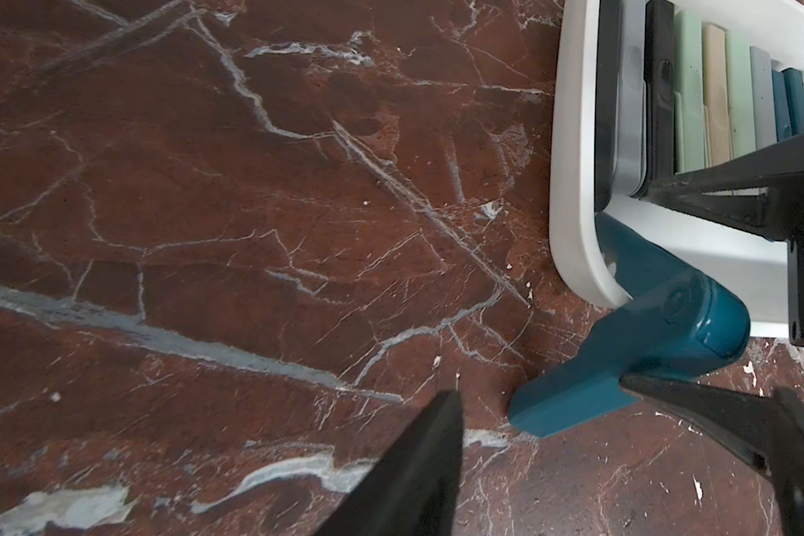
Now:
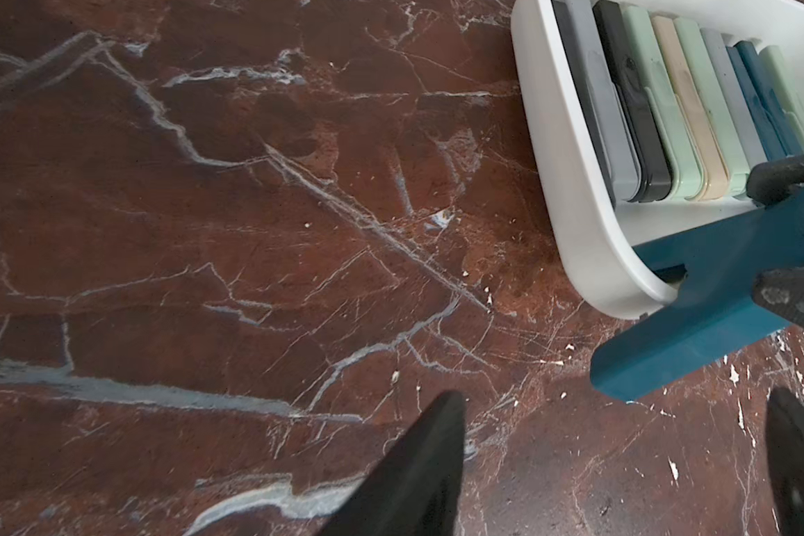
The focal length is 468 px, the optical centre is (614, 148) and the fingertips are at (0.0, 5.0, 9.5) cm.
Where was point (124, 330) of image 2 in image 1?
[192, 286]
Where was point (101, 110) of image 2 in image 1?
[189, 73]
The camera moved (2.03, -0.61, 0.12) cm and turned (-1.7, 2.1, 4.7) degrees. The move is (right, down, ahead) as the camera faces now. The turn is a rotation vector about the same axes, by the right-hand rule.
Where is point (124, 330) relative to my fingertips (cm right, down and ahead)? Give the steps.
Match in image 1: (192, 286)
Lens distortion: small
With the camera's turn undone = (192, 286) rotated by (1.7, -2.1, -4.7) degrees = (177, 311)
Shift in x = 177 − 124 = 53 px
Pixels from centre = 177 − 614 = -437 px
Depth = (focal length × move right − pixels from centre × move ahead) / shift = (468 × 2.03 − (-437) × 0.12) / 53 = (950.04 − (-52.44)) / 53 = 1002.48 / 53 = 18.9 cm
Right of the camera ≈ -19.9 cm
Down from the camera ≈ 6.9 cm
From the fingertips = (right, down, depth) − fingertips = (-19.9, 6.9, 18.9) − (0.0, 5.0, 9.5) = (-19.9, 1.9, 9.4) cm
Would the fingertips close on that exact spot? no
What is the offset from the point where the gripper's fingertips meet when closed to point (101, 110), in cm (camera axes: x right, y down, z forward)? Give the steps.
Match in image 1: (189, 73)
Lens distortion: small
With the camera's turn undone = (189, 73) rotated by (1.7, -2.1, -4.7) degrees = (149, 93)
Shift in x = 149 − 101 = 48 px
Pixels from centre = 149 − 614 = -465 px
Depth = (focal length × move right − pixels from centre × move ahead) / shift = (468 × 2.03 − (-465) × 0.12) / 48 = (950.04 − (-55.8)) / 48 = 1005.84 / 48 = 21.0 cm
Right of the camera = (x − centre x) × depth / focal length = (101 − 614) × 21.0 / 468 = -23.0 cm
Down from the camera = (y − centre y) × depth / focal length = (110 − 148) × 21.0 / 468 = -1.7 cm
From the fingertips = (right, down, depth) − fingertips = (-23.0, -1.7, 21.0) − (0.0, 5.0, 9.5) = (-23.0, -6.7, 11.5) cm
Would the fingertips close on that exact spot? no
